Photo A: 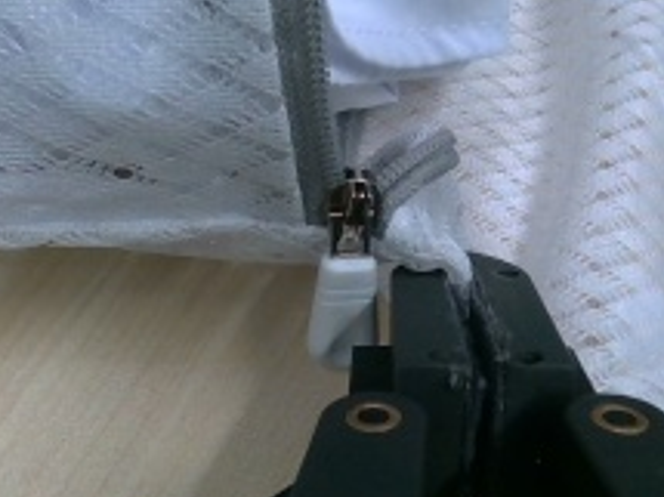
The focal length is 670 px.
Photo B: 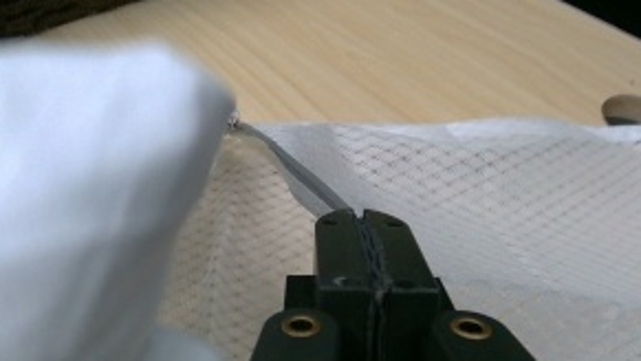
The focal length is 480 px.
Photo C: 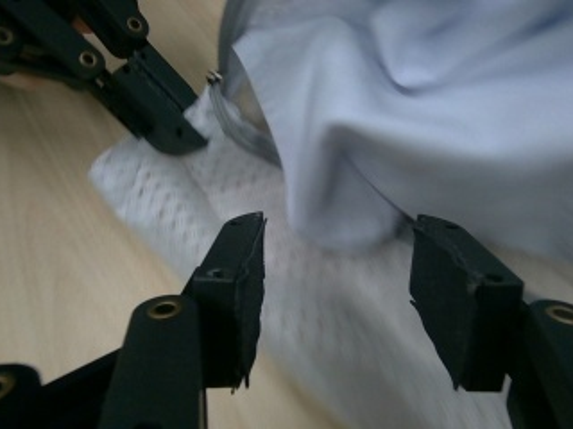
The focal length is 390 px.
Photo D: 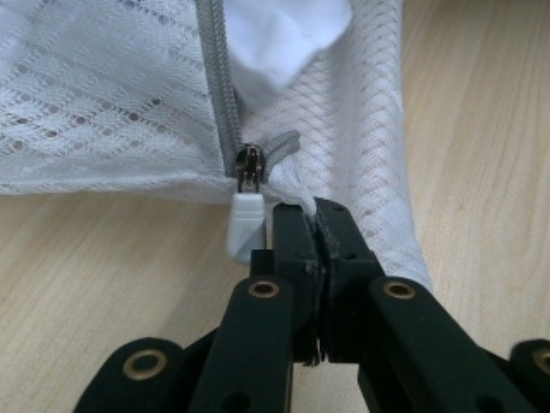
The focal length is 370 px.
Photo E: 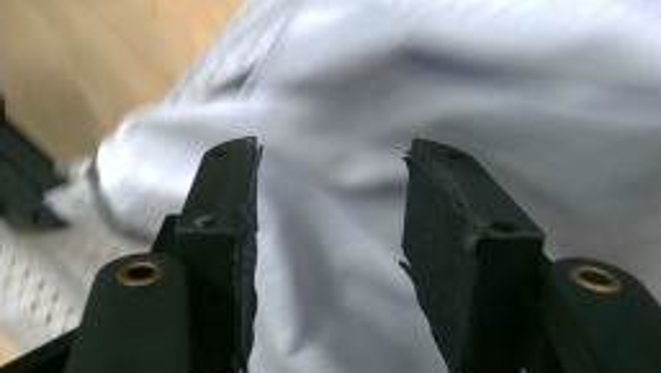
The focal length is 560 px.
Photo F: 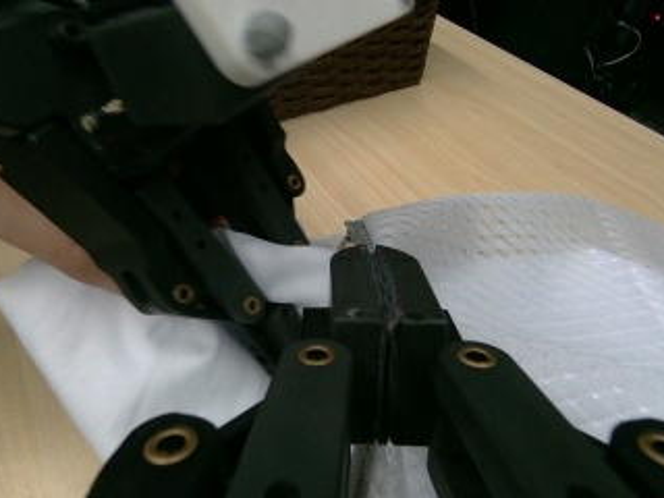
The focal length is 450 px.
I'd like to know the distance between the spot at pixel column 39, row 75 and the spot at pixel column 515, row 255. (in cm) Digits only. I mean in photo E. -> 25.9
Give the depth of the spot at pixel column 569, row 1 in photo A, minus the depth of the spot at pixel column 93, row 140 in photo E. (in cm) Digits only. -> -9.9
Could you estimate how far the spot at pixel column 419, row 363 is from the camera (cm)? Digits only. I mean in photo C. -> 12.7
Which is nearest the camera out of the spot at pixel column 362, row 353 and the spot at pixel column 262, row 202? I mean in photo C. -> spot at pixel column 362, row 353
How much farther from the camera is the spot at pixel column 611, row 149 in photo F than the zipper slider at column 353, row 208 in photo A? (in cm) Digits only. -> 29.4
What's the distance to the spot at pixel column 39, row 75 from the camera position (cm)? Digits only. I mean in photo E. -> 26.1
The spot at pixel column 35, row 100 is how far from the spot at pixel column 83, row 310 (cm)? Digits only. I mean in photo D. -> 6.8
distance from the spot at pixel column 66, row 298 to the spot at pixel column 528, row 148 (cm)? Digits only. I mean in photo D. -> 19.0
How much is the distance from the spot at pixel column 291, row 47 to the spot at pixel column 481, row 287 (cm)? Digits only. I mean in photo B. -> 20.1
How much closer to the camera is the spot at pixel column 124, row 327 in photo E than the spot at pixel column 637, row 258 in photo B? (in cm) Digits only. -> 16.5
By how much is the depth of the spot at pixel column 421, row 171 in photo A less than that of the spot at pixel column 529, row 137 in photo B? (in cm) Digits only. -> 15.7
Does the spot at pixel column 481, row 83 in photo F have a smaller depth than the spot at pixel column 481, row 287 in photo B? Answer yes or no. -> no
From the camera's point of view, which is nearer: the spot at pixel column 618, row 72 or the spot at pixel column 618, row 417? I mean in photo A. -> spot at pixel column 618, row 417
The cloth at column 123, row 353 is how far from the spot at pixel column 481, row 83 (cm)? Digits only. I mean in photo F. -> 40.8
